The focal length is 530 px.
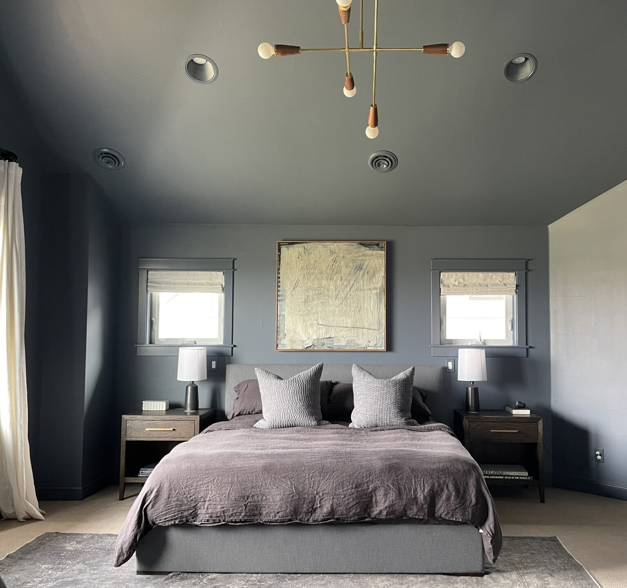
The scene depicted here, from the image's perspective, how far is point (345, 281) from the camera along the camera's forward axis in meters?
4.81

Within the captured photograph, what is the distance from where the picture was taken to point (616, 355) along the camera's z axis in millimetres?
4180

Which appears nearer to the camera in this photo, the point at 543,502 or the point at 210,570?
the point at 210,570

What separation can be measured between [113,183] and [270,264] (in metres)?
1.51

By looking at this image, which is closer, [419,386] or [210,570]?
[210,570]

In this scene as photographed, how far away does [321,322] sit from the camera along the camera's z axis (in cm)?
479

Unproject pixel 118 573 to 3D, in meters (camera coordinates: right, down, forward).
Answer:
(-1.04, 1.48, 2.79)

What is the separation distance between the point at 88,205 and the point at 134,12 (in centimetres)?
174

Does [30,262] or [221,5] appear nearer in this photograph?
[221,5]

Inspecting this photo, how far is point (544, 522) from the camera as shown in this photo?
3635 mm

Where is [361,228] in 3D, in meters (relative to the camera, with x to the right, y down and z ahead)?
(0.44, -0.61, 4.90)

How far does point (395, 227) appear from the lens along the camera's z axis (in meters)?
4.90

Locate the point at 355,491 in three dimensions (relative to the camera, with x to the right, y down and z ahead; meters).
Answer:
(0.22, 1.03, 2.74)

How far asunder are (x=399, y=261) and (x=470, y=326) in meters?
0.89

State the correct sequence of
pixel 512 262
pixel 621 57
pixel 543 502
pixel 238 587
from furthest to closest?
pixel 512 262, pixel 543 502, pixel 621 57, pixel 238 587

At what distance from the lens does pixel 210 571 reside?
9.07 ft

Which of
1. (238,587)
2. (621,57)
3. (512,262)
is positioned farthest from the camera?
(512,262)

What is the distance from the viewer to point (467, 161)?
412 centimetres

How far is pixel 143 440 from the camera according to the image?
422cm

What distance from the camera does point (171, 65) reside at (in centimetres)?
336

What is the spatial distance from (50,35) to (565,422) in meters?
4.85

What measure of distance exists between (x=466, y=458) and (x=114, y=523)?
240 centimetres

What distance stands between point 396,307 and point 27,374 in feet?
10.1
